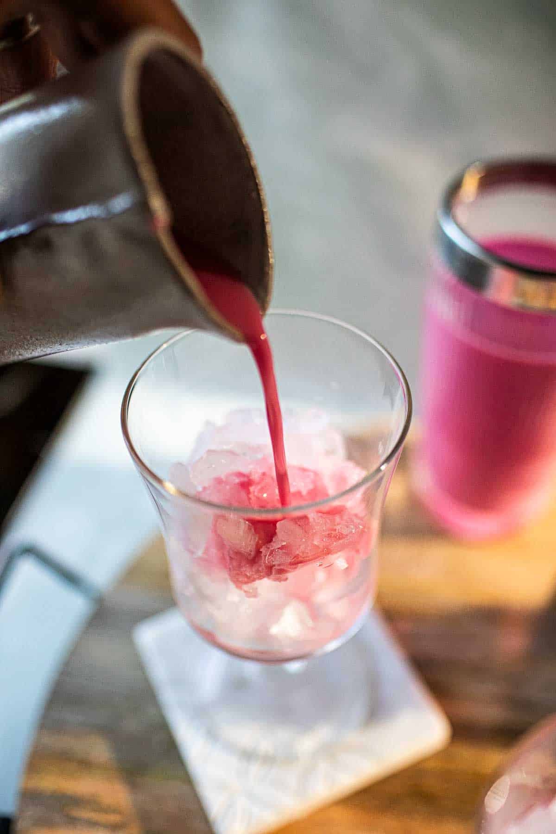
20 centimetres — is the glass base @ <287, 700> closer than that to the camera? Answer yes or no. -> no
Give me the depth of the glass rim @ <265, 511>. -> 30.1 centimetres
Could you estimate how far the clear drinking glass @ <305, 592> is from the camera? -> 33.3 centimetres
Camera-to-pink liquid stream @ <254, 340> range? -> 30.6 centimetres
